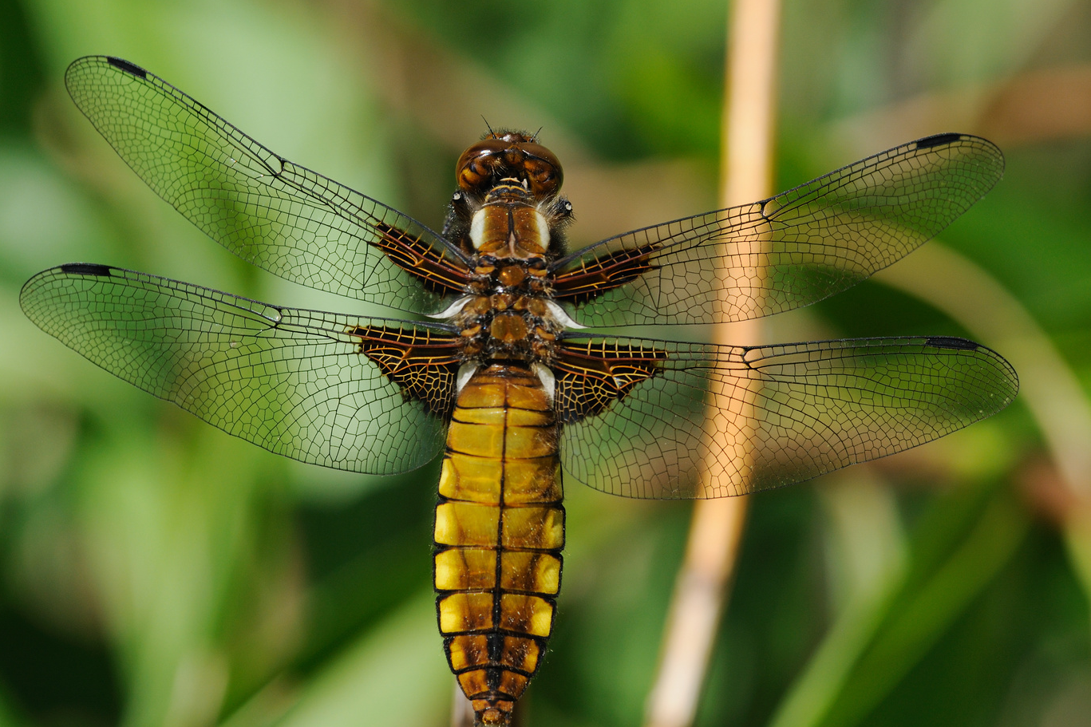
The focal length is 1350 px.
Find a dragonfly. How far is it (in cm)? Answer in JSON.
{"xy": [519, 337], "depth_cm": 9.6}
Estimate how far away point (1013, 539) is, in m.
0.111
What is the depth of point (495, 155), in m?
0.102
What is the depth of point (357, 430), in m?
0.099
